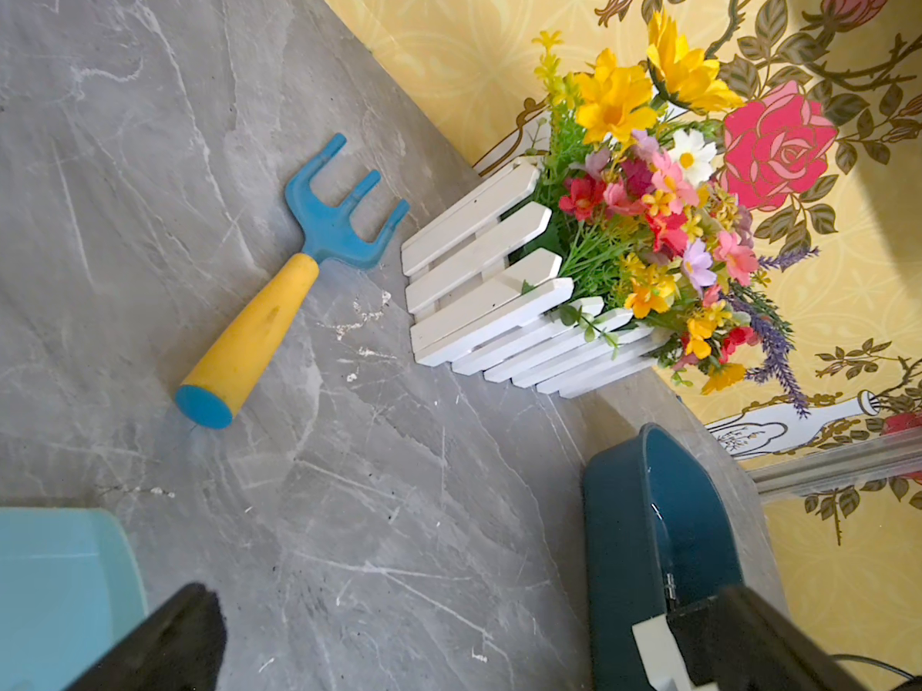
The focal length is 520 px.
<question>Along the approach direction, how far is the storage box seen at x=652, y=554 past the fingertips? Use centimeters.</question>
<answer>~18.4 centimeters.</answer>
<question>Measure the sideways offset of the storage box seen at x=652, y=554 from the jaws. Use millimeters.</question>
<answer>132 millimeters to the right.</answer>
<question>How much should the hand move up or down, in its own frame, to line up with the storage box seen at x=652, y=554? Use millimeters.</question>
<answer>202 millimeters down.</answer>
